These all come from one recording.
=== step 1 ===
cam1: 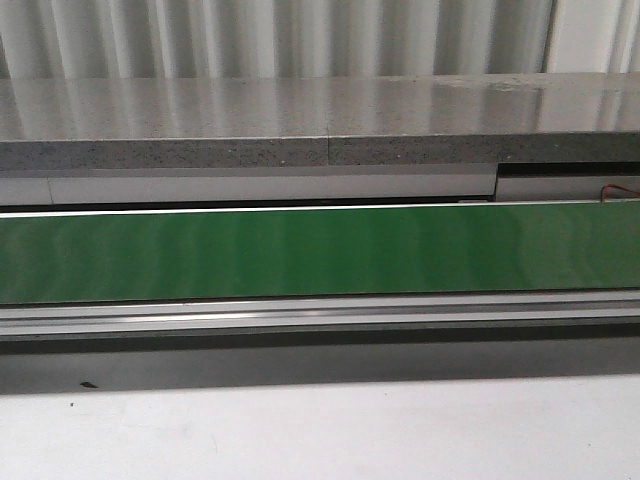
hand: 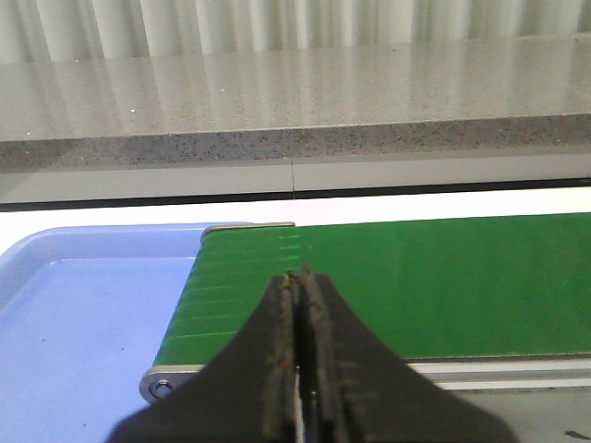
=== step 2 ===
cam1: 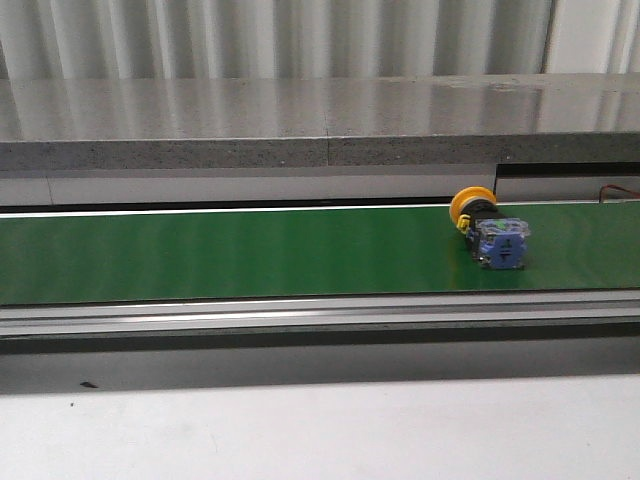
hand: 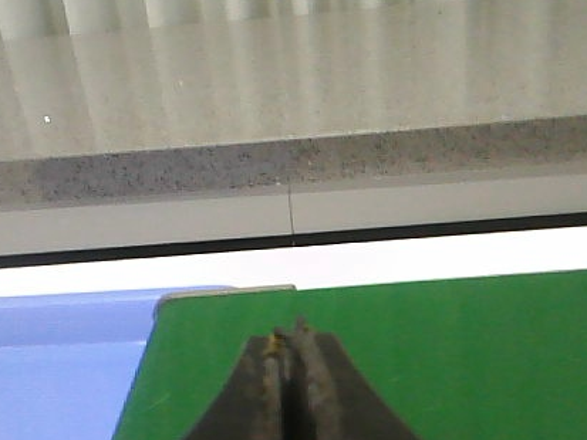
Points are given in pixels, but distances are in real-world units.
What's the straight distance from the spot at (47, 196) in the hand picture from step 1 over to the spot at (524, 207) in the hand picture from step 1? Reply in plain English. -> It comes to 570 mm.
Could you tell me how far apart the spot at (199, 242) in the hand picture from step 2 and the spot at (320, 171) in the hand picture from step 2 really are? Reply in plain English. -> I get 120 mm.
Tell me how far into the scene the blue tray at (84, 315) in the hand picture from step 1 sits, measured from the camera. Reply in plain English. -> Estimated at 392 mm.
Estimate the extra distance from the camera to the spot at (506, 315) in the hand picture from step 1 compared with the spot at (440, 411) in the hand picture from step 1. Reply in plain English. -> 206 mm.
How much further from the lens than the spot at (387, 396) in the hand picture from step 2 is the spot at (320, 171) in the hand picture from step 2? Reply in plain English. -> Roughly 254 mm.
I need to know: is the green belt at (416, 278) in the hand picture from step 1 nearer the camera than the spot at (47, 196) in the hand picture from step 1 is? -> Yes
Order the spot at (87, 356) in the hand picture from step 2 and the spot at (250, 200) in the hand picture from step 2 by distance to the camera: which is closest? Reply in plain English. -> Should be the spot at (87, 356) in the hand picture from step 2.
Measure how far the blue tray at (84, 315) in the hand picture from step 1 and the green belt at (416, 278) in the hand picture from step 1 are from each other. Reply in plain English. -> About 280 mm, straight-line.
